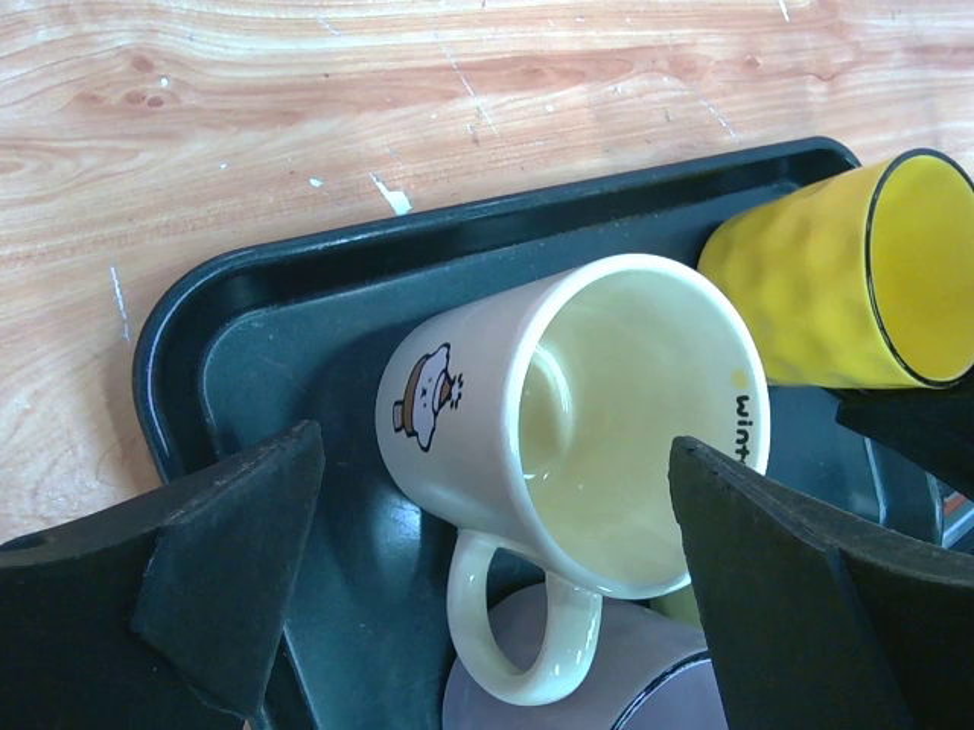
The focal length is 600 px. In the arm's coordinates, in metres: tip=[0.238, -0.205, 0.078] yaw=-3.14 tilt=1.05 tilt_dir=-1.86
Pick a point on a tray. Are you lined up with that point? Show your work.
Tray: at (276, 335)
Where the gripper would land, going straight down: (408, 439)
Offset right in the image ~ -0.047 m
Offset up in the image ~ 0.032 m
Image right, in the arm's axes = (cos(yaw), sin(yaw)) = (cos(-3.14), sin(-3.14)) = (-1.000, -0.002)
Image up, in the arm's axes = (-sin(yaw), cos(yaw)) = (0.002, -1.000)
Move = offset right * image right + offset up * image up = -0.047 * (-1.000, -0.002) + 0.032 * (0.002, -1.000) = (0.047, -0.032) m
Goal = tip + move = (0.238, -0.205) + (0.047, -0.032) = (0.285, -0.237) m
Distance to move = sqrt(0.047**2 + (-0.032)**2) = 0.057 m
Lined up (within 0.02 m)? 0.057 >= 0.02, so no
